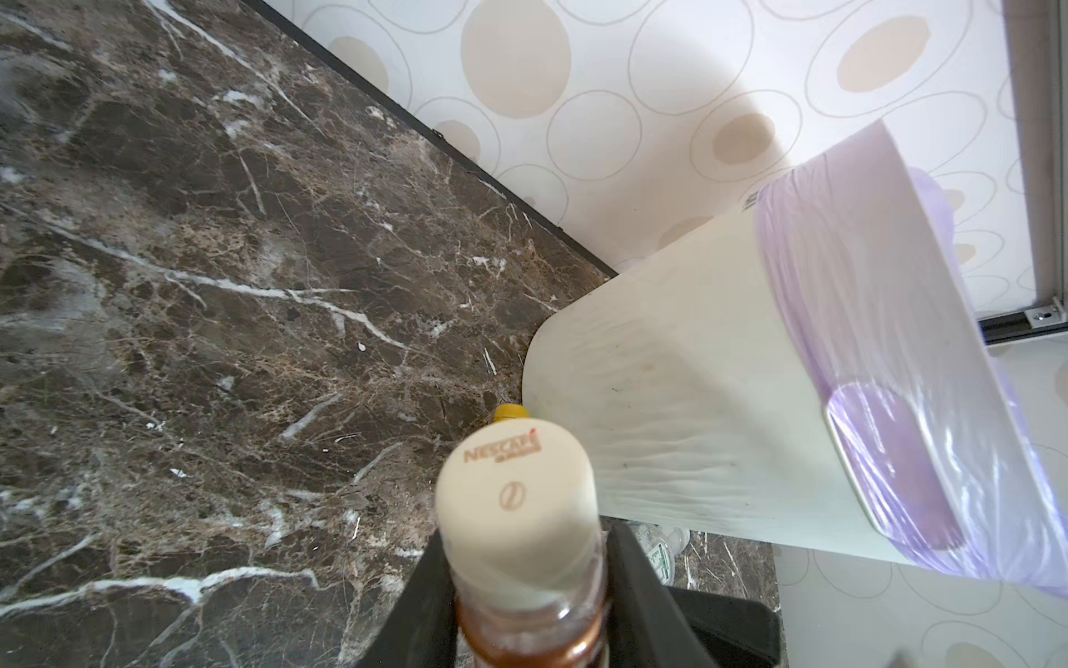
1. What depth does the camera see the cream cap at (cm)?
About 6.8 cm.
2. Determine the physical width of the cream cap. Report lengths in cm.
About 2.9 cm.
